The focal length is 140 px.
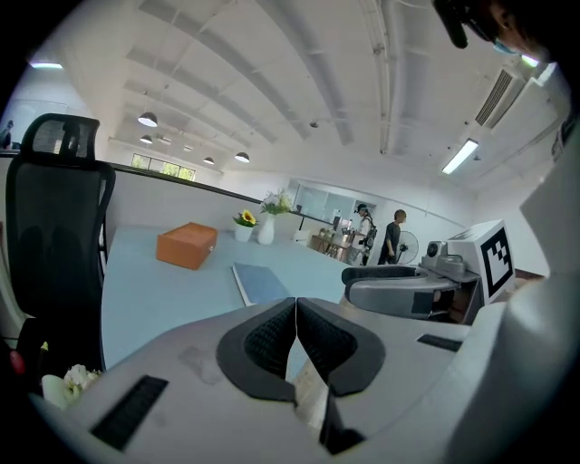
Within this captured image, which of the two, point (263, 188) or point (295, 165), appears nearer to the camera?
point (295, 165)

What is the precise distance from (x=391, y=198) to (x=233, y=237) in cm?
385.6

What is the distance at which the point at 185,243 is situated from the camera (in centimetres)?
33.5

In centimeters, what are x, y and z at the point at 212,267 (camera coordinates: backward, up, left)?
(-40.6, -12.1, 26.2)

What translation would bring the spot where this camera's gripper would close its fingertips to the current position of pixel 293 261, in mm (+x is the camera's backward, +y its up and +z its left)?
(-602, -107, 2)

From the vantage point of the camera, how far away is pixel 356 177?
3.53m

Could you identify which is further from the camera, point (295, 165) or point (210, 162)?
point (210, 162)

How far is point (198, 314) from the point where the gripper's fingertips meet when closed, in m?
0.26

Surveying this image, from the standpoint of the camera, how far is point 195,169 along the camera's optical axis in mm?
4788

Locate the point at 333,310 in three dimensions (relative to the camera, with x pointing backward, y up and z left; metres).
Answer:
(-0.081, -0.052, -0.027)

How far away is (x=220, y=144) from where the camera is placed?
4.97 m

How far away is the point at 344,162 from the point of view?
368.3 centimetres

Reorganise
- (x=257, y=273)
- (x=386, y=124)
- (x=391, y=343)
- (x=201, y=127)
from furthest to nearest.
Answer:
(x=201, y=127) > (x=386, y=124) > (x=257, y=273) > (x=391, y=343)

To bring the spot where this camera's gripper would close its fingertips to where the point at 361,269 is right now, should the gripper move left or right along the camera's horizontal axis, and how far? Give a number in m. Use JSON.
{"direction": "right", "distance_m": 0.073}

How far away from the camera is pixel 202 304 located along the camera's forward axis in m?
0.25

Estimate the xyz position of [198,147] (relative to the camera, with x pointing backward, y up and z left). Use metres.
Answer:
(-4.568, 3.541, 3.922)

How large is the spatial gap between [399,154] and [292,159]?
3.38 metres

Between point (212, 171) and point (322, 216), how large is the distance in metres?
5.18

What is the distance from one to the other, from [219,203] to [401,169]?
430.9 cm

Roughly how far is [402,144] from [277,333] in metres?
4.33

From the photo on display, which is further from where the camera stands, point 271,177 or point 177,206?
point 271,177

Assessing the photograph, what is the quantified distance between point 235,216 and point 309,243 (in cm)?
160.9

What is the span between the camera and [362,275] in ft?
0.47

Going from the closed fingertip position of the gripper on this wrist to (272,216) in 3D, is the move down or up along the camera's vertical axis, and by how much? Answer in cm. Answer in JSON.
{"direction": "up", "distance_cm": 14.6}

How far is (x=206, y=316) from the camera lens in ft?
0.74

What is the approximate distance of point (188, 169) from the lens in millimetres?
4575

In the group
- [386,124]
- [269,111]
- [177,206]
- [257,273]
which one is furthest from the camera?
[269,111]
